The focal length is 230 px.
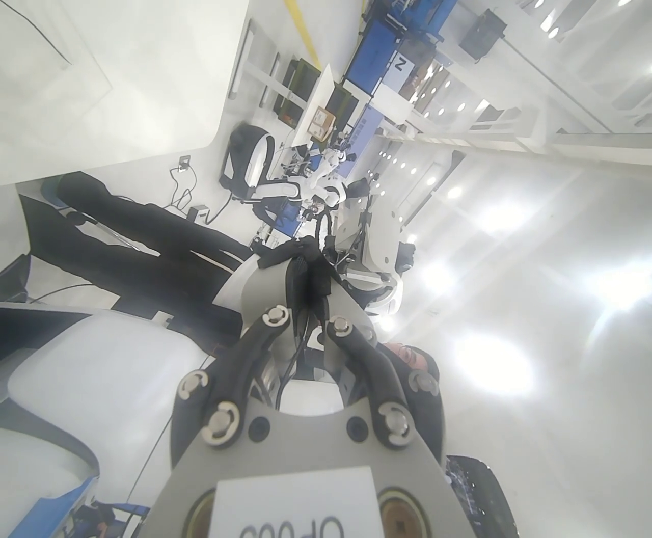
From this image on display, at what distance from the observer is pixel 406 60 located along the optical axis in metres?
4.71

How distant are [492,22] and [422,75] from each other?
57.54 inches

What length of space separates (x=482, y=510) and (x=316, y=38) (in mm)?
3884

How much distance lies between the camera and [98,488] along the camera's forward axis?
0.947 ft

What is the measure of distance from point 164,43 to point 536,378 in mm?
6000

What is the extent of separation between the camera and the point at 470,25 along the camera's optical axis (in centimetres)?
388.6

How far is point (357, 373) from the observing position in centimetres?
7.9

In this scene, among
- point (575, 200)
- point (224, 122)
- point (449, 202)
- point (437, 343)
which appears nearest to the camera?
point (224, 122)

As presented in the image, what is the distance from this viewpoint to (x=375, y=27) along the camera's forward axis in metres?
4.25

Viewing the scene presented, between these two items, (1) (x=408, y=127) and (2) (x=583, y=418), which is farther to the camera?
(1) (x=408, y=127)

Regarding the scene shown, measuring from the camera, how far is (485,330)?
442.9cm

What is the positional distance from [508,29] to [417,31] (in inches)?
55.35

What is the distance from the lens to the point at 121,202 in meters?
0.92

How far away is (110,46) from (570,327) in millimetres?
5712

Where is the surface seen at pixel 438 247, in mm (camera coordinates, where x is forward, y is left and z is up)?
(5586, -3082, 479)

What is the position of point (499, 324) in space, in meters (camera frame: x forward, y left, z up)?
(4.282, -3.513, -1.082)

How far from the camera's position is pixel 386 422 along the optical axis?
0.200ft

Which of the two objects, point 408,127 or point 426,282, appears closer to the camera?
point 426,282

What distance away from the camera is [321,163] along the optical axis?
7.247 ft

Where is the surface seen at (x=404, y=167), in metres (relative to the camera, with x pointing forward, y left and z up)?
(6.565, -2.619, 2.874)

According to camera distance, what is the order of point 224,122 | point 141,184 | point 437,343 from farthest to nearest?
point 437,343 → point 224,122 → point 141,184

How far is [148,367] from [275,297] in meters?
0.37

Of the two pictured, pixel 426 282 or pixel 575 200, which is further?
pixel 426 282
